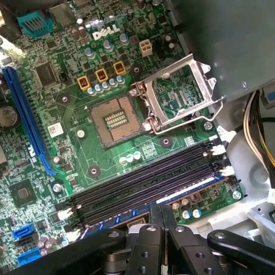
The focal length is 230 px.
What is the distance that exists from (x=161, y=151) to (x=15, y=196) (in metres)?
0.148

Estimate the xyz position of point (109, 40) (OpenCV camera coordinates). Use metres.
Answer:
(-0.027, -0.094, 0.228)

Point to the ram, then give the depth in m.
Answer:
(191, 190), 0.192 m

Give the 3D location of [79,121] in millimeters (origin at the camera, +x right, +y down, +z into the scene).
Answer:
(-55, -15, 227)

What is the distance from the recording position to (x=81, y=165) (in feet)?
0.741

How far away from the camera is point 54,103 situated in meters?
0.228

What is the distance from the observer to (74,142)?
8.93 inches

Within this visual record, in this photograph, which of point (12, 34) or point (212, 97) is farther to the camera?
point (12, 34)

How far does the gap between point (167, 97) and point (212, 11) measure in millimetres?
85

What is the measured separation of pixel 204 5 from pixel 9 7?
0.140 m

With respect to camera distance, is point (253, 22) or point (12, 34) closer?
point (253, 22)

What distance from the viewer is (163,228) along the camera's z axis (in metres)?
0.123

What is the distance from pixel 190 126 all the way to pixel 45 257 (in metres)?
0.160

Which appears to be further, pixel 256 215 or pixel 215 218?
pixel 215 218

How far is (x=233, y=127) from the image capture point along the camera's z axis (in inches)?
9.13

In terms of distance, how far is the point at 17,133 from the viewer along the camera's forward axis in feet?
0.749

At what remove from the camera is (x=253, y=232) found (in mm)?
213

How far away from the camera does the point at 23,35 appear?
230mm
